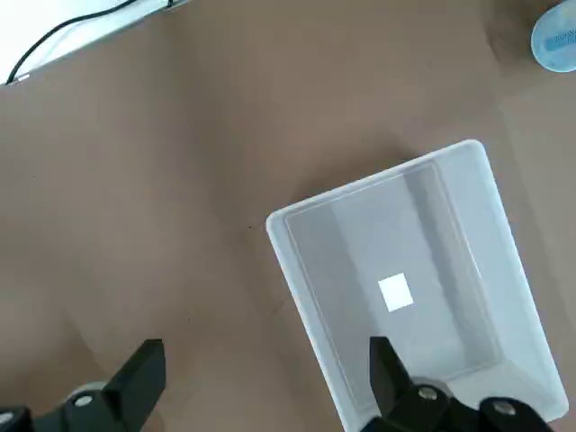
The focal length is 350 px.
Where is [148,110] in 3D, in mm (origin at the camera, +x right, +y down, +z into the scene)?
(-187, -142, 459)

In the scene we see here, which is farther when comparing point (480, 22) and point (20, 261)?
point (20, 261)

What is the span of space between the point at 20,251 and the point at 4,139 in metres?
0.153

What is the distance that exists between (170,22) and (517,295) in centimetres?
53.6

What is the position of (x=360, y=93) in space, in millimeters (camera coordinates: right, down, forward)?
(92, -162, 451)

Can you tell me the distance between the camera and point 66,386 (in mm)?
494

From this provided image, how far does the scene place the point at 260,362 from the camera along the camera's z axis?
1.590 ft

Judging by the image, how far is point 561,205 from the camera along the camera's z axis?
0.457 meters

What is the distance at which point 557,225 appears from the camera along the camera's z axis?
1.507 feet

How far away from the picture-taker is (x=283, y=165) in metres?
0.461

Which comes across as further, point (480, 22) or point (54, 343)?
point (54, 343)

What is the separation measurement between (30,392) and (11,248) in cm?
20.8

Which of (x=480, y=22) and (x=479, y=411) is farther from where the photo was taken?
(x=480, y=22)

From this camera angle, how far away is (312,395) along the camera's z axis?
1.598ft

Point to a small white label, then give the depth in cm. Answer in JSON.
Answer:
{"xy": [396, 292], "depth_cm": 47.0}

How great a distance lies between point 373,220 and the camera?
462 millimetres

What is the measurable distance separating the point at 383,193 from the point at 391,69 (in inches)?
6.27

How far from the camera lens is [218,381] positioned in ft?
1.602
